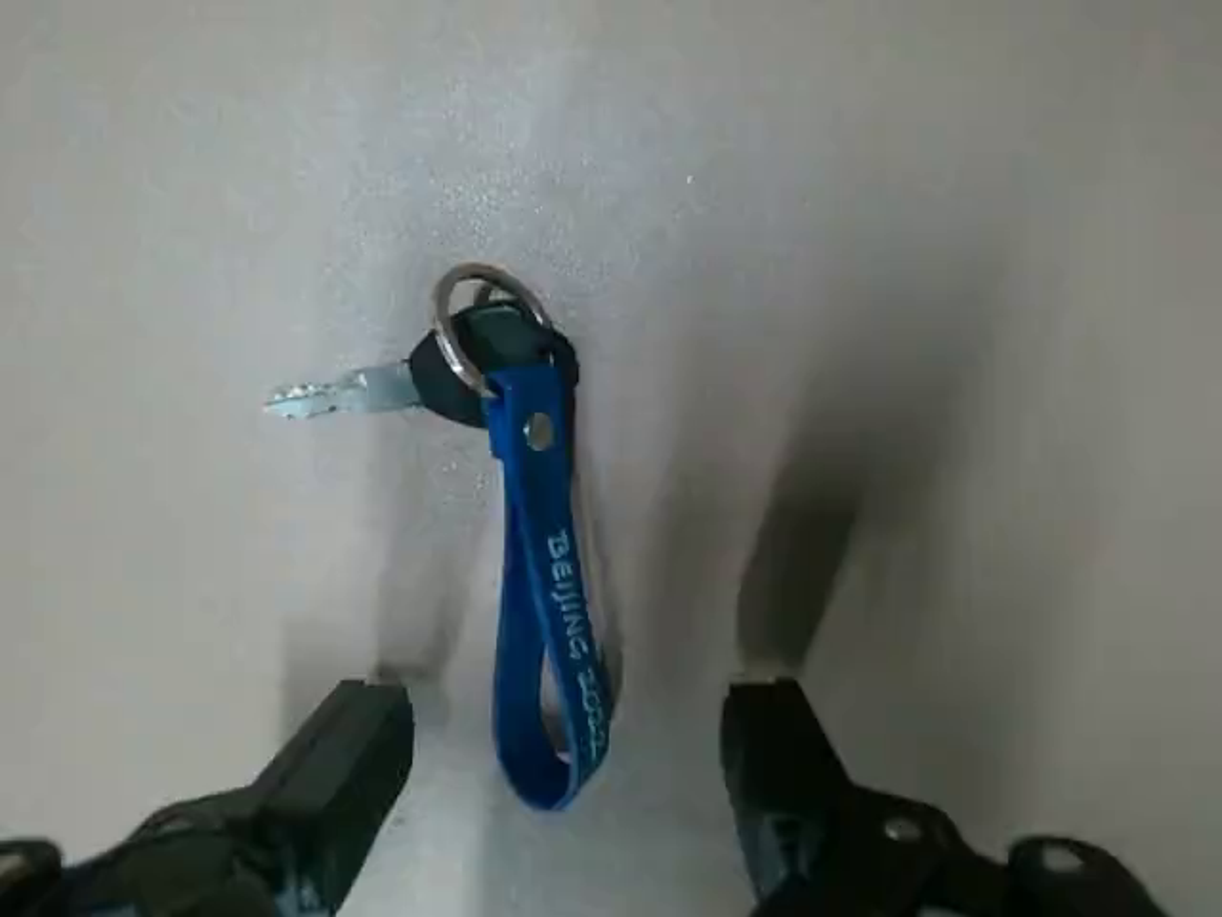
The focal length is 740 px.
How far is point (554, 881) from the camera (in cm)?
17.9
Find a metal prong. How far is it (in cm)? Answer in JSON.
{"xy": [371, 390], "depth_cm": 15.7}
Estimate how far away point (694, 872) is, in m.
0.18
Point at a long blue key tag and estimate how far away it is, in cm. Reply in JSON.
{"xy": [527, 400], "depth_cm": 14.2}
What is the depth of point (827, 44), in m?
0.15
